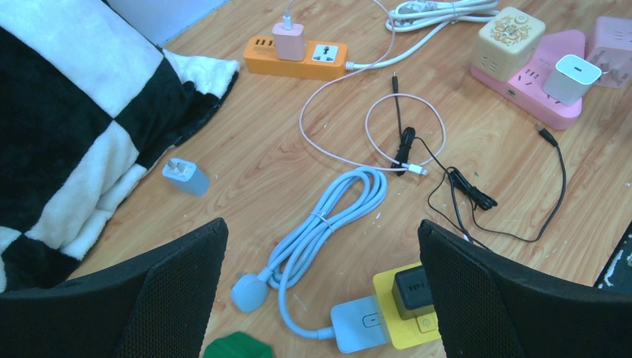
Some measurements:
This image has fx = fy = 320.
Poking the white charger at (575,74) so it moves away from the image's vertical centre line: left or right side?
left
Suppose a fan blew on the white charger from the side that faces away from the centre of the picture. Which way would it get pushed, left or right?
left
After rotating the image 180 degrees, is the orange power strip at (321,66) on the right or left of the pink power strip at (521,89)?
right
A gripper sweeps horizontally across the image from the left edge to the right edge. Which does it pass first, the pink power strip at (521,89) or the orange power strip at (321,66)?
the orange power strip
